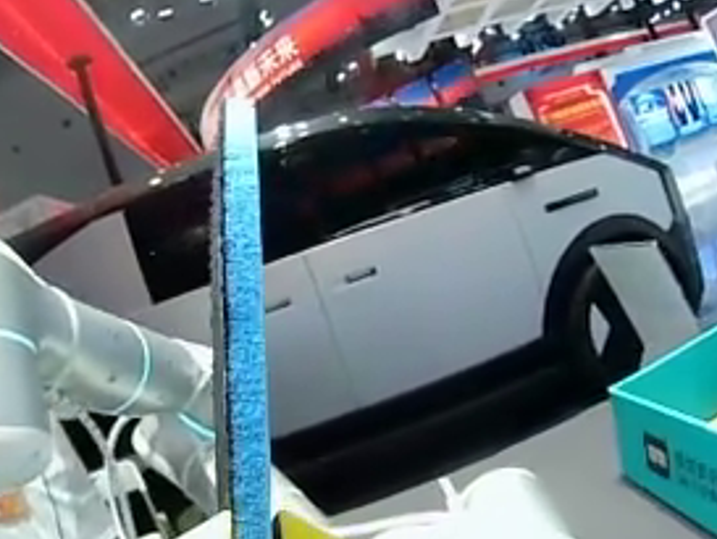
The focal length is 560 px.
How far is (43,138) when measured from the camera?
18.422ft

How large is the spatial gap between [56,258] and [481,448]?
235.1cm

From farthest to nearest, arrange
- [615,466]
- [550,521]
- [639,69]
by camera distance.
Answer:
[639,69]
[615,466]
[550,521]

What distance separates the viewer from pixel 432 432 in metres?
2.637

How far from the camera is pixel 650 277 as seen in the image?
82.5 centimetres

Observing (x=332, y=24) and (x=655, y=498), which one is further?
(x=332, y=24)

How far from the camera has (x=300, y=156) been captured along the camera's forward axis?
2677 mm

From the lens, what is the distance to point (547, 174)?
106.20 inches

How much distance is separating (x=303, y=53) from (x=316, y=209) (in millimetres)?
4187

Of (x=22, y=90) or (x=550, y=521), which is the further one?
(x=22, y=90)

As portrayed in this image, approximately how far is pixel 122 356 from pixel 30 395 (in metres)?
0.159

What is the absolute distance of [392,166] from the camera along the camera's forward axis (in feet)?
8.895

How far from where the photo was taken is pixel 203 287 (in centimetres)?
254.6

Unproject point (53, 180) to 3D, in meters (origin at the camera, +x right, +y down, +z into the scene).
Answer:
(-3.482, -1.109, 5.719)

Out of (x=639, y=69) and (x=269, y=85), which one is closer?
(x=269, y=85)

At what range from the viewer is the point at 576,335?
263.4cm

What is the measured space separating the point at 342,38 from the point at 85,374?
21.182 ft

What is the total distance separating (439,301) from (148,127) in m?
5.114

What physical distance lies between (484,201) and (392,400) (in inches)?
41.41

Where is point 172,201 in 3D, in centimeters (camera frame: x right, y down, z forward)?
(-89.7, -34.4, 259.1)

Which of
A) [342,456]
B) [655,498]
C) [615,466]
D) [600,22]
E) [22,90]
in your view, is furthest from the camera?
[600,22]

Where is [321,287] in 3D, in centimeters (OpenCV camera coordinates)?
(-16.8, 8.4, 255.9)

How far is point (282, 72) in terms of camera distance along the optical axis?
617.9cm
